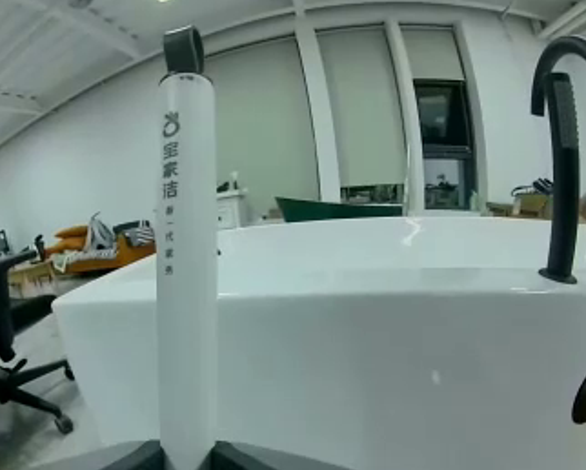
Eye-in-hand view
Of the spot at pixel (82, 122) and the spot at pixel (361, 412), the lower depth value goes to the spot at pixel (361, 412).
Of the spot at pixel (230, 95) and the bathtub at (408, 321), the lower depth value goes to the bathtub at (408, 321).
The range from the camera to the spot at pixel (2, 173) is 3.18 meters.
